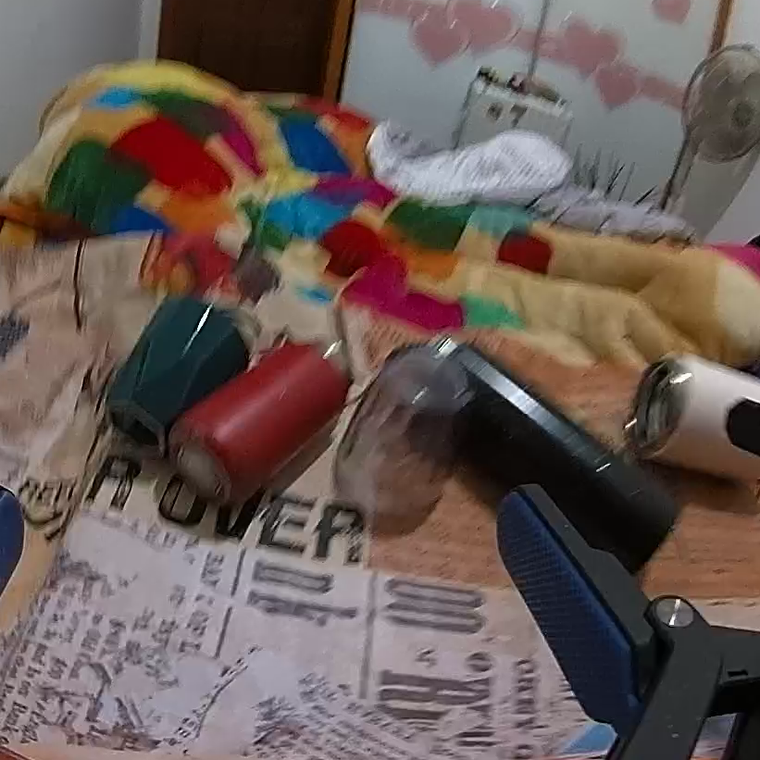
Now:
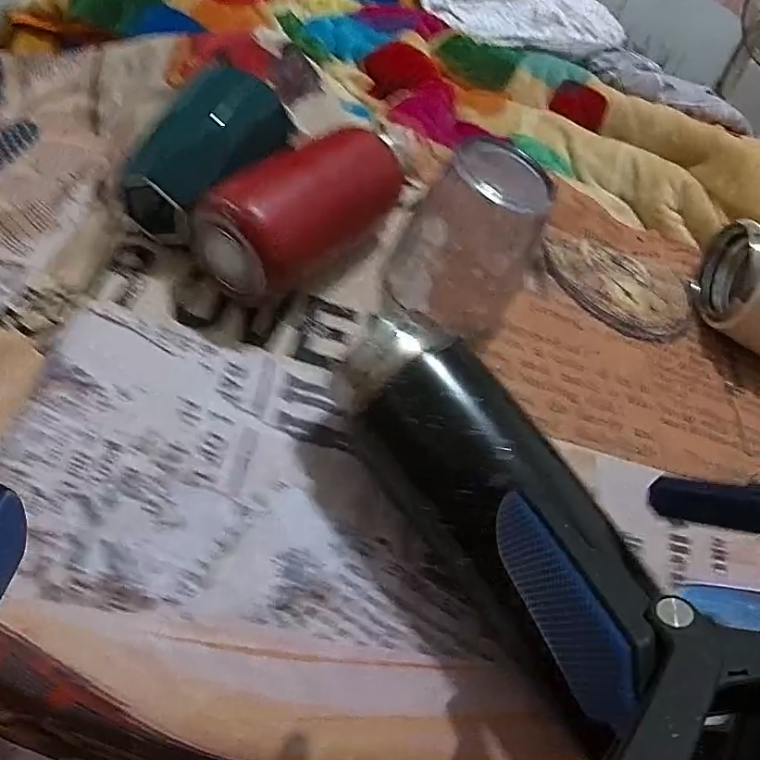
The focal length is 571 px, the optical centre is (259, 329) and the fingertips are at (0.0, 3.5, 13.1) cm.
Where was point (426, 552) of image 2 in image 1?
[380, 692]
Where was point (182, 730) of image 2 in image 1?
out of view
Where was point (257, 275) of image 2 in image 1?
[226, 485]
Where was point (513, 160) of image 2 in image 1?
[433, 363]
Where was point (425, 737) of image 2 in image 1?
out of view
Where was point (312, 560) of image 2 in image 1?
[285, 705]
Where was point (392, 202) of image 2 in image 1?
[338, 406]
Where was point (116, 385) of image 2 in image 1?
[116, 575]
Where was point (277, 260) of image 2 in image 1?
[240, 473]
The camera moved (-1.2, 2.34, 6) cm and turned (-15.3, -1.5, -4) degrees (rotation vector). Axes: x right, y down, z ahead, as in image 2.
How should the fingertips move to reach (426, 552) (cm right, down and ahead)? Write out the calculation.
In image 1: (380, 692)
Lens distortion: noticeable, but triangulation still works here
Without the rotation = (380, 692) rotated by (15.3, 1.5, 4) degrees = (363, 513)
Disparity in x = 363 − 426 = -63 px
Pixels from centre = 363 − 259 = 104 px
Depth = (focal length × move right − pixels from centre × move ahead) ÷ disparity = (571 × (-1.2) − 104 × 6) ÷ (-63) = (-685.2 − 624) ÷ (-63) = -1309.2 ÷ (-63) = 20.8 cm
Right of the camera ≈ 6.7 cm
Down from the camera ≈ 8.9 cm
From the fingertips = (right, down, depth) − fingertips = (6.7, 8.9, 20.8) − (0.0, 3.5, 13.1) = (6.7, 5.4, 7.7) cm
Between the fingers? no
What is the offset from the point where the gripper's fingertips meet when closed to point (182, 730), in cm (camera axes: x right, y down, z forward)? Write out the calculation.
In image 1: out of view, so can't triangulate
Estimated depth ≈ 16.5 cm
Right of the camera ≈ -2.7 cm
Down from the camera ≈ 14.3 cm
From the fingertips = (right, down, depth) − fingertips = (-2.7, 14.3, 16.5) − (0.0, 3.5, 13.1) = (-2.7, 10.8, 3.4) cm
Between the fingers? no
